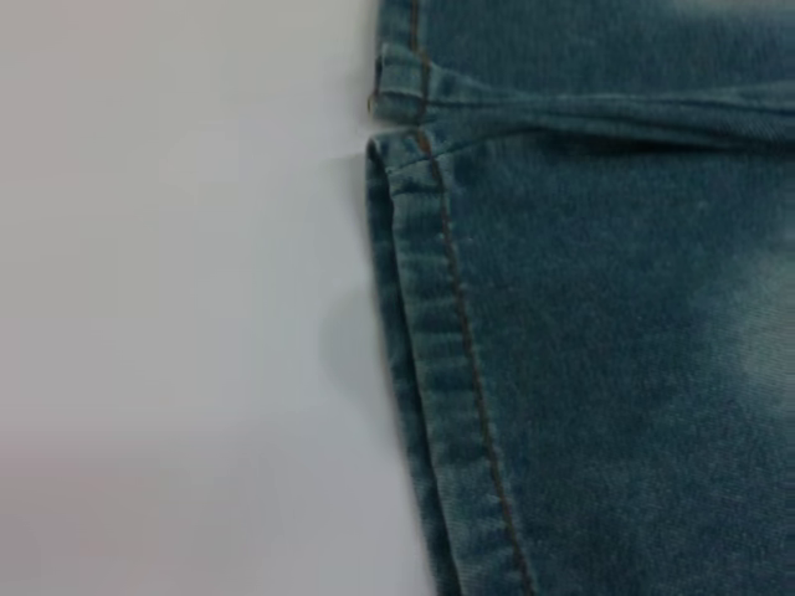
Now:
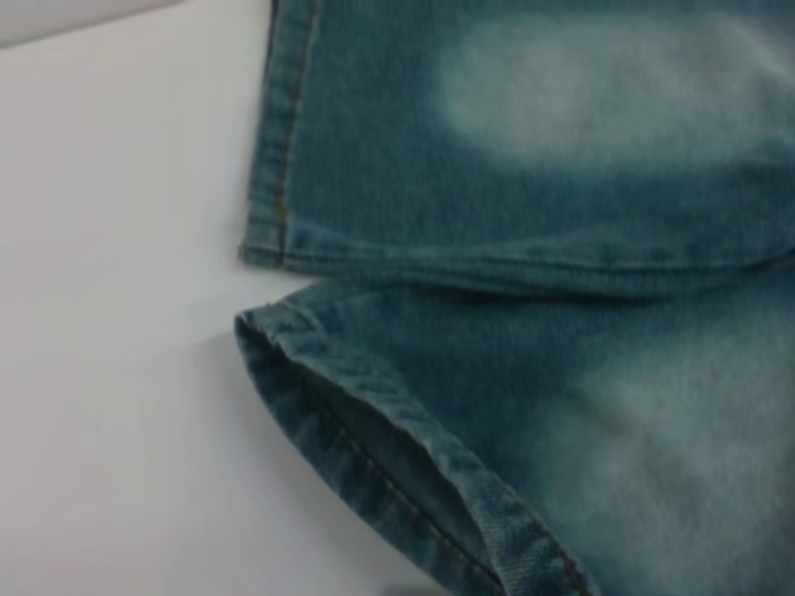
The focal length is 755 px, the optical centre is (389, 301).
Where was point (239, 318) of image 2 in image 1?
[371, 142]
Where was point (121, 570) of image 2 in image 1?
[233, 414]
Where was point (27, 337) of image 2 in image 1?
[118, 156]
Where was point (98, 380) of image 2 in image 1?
[201, 207]
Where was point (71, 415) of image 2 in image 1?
[171, 244]
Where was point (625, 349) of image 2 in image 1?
out of view
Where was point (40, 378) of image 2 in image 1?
[134, 201]
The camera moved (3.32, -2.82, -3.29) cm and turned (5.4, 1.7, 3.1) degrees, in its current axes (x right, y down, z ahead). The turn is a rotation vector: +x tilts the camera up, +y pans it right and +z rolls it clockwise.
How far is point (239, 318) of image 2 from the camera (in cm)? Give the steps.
In image 1: (371, 142)
Lens distortion: small
Without the rotation = (371, 142) rotated by (-5.4, -1.7, -3.1) degrees = (342, 217)
Disparity in x = 342 - 239 = 103 px
Pixels from centre = 342 - 389 = -47 px
Depth = (focal length * move right - pixels from centre * move ahead) / disparity = (755 * 3.32 - (-47) * (-3.29)) / 103 = (2506.6 - 154.63) / 103 = 2351.97 / 103 = 22.8 cm
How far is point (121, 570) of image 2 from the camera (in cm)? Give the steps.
In image 1: (233, 414)
Lens distortion: small
Without the rotation = (233, 414) rotated by (-5.4, -1.7, -3.1) degrees = (215, 498)
Disparity in x = 215 - 121 = 94 px
Pixels from centre = 215 - 389 = -174 px
Depth = (focal length * move right - pixels from centre * move ahead) / disparity = (755 * 3.32 - (-174) * (-3.29)) / 94 = (2506.6 - 572.46) / 94 = 1934.14 / 94 = 20.6 cm
